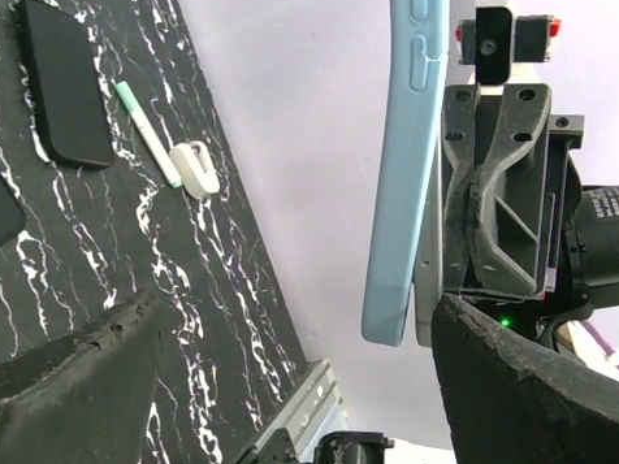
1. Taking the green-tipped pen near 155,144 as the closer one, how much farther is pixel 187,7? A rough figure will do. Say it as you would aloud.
nineteen centimetres
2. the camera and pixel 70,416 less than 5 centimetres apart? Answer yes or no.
no
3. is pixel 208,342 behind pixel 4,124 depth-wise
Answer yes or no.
yes
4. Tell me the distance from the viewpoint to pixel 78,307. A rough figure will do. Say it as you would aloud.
forty-four centimetres
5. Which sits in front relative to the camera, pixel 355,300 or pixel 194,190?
pixel 194,190
